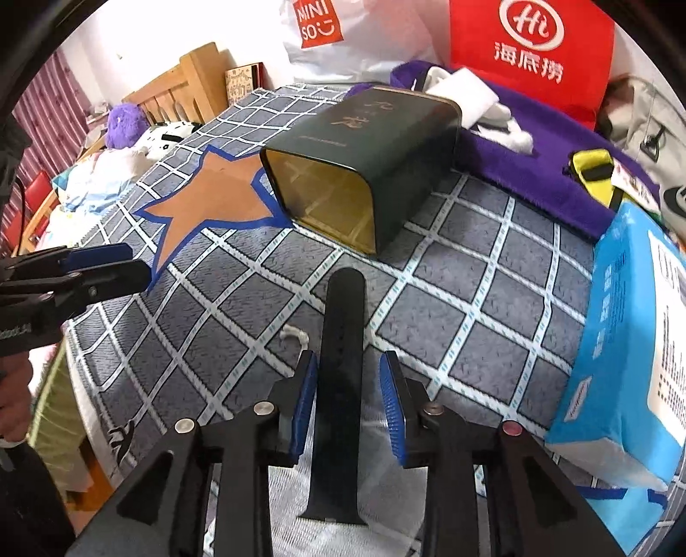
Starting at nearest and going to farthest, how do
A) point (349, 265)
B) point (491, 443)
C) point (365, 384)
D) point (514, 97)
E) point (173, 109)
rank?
point (491, 443) < point (365, 384) < point (349, 265) < point (514, 97) < point (173, 109)

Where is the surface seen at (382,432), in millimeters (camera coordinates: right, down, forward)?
(15, 64, 107)

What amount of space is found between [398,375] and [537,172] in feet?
0.554

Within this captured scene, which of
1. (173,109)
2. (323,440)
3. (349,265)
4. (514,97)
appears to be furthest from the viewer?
(173,109)

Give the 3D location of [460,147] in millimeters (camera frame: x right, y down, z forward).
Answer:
(85, -110, 167)

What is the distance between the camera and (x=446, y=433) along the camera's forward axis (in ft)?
0.215

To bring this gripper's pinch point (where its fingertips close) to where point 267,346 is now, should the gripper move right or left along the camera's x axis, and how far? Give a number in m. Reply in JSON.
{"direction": "left", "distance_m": 0.044}

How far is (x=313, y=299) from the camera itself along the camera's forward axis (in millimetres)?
144

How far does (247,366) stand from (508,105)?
403 mm

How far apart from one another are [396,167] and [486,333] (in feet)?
0.311

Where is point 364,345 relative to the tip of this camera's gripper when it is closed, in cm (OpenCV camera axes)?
(0.7, -1.0, 0.0)

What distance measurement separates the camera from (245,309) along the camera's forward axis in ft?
0.474

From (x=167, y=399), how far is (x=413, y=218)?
0.194 meters

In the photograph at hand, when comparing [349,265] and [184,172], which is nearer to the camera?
[349,265]

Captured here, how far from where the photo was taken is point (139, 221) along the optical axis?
208 millimetres

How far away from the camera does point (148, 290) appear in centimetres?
16.4

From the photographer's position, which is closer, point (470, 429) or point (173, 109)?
point (470, 429)

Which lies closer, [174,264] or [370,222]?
[370,222]

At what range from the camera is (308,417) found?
0.084 meters

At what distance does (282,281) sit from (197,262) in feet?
0.242

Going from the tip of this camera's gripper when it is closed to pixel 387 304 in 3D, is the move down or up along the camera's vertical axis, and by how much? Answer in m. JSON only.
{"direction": "up", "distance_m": 0.030}

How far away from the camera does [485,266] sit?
14.3cm

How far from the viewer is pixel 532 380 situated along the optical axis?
0.354ft

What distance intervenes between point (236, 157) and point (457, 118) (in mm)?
216

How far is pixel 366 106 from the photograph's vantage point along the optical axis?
138 mm

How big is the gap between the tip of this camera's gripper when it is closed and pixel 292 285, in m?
0.056

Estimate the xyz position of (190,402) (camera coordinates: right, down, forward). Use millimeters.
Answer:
(-89, 63, 120)
